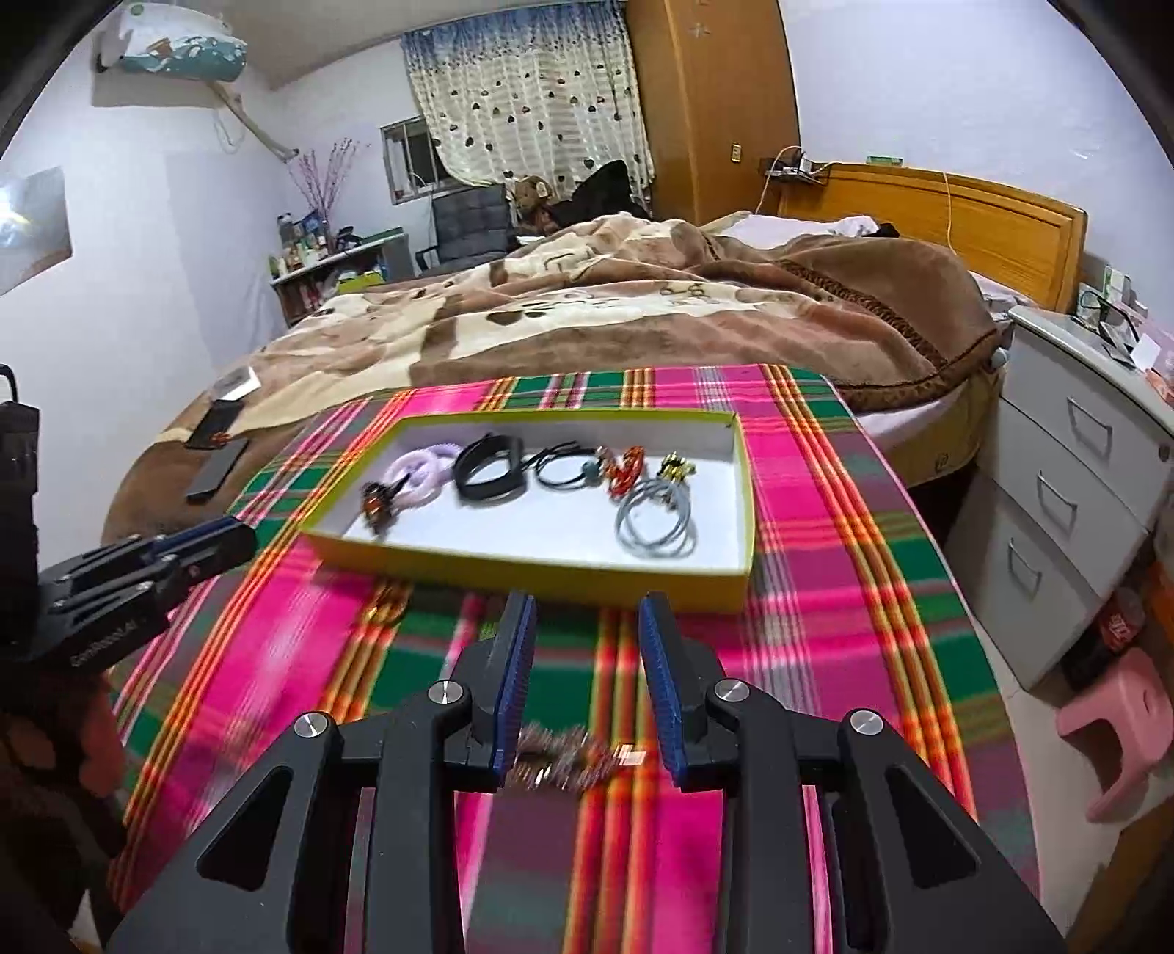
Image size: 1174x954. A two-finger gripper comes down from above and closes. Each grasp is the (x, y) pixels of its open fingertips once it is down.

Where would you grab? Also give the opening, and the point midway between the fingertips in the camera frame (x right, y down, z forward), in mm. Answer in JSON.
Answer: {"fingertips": [[442, 486], [541, 456]], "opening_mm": 78, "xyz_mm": [-69, -16, 333]}

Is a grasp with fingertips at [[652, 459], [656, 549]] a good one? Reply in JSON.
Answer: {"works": true}

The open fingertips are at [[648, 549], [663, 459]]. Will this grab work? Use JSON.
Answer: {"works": true}

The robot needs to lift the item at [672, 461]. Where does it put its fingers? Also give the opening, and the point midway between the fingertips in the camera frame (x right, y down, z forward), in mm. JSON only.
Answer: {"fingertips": [[596, 489], [696, 489]], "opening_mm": 66, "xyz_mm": [40, -2, 294]}

